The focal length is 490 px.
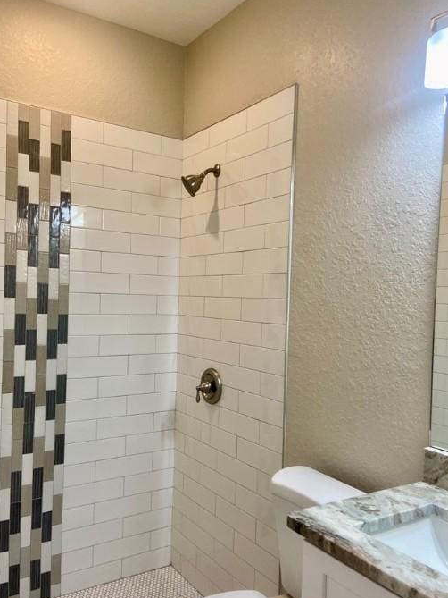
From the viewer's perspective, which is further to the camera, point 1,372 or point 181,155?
point 181,155

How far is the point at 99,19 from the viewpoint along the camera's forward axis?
2.33 m

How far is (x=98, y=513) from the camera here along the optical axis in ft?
7.73

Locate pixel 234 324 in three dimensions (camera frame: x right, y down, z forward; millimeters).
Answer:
(45, 116, 2182)

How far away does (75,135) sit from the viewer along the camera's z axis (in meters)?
2.27

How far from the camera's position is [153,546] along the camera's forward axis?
2.53 meters

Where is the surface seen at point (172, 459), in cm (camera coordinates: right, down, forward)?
(-27, 86, 259)

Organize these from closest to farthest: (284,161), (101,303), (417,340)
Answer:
(417,340) → (284,161) → (101,303)

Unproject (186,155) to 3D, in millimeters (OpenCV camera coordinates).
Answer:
(-195, -752, 2572)

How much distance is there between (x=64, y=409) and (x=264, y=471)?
97 cm

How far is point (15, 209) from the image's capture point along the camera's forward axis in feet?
6.97

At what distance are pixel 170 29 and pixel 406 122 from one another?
4.79 ft

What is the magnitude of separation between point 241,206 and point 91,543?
69.4 inches

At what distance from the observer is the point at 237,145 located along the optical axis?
220cm

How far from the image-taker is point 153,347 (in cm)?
251

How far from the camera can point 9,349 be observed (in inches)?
83.1

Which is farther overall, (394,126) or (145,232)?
(145,232)

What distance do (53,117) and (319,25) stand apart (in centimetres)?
121

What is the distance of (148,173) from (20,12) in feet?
2.86

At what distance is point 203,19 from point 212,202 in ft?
2.81

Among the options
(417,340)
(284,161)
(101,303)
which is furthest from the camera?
(101,303)

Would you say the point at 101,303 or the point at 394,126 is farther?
the point at 101,303

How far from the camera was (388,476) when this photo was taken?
150cm
